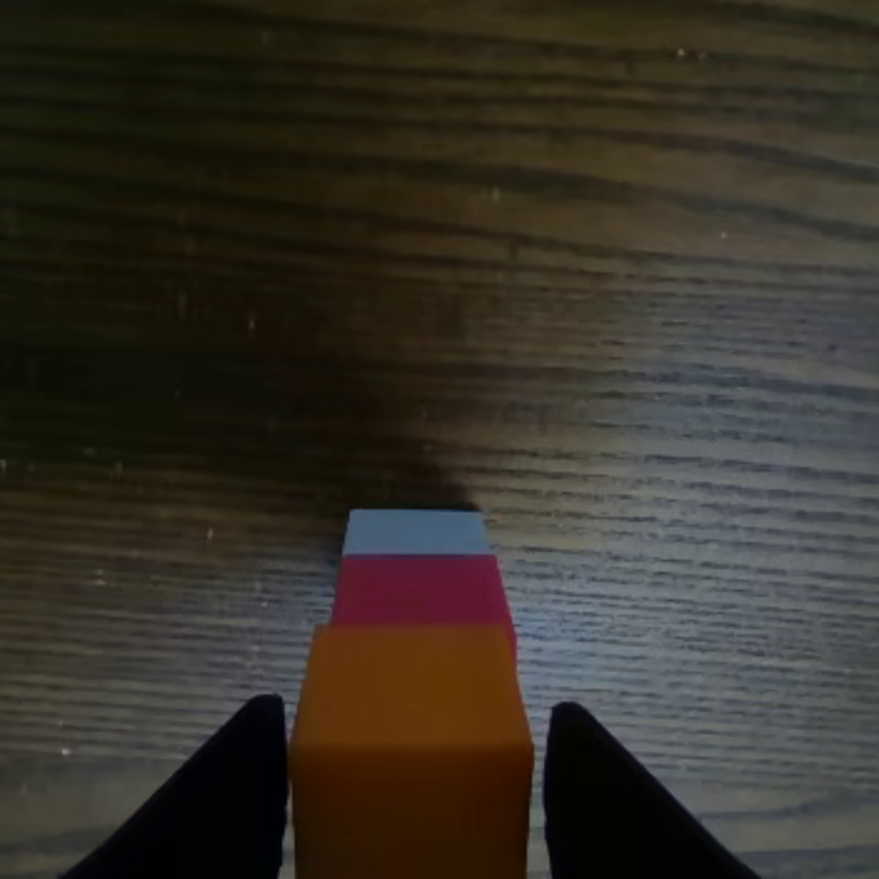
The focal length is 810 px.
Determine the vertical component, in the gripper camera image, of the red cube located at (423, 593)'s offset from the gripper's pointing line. up: 4 millimeters
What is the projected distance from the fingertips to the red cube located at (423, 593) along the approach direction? 27 millimeters
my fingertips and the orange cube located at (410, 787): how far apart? 11 millimeters
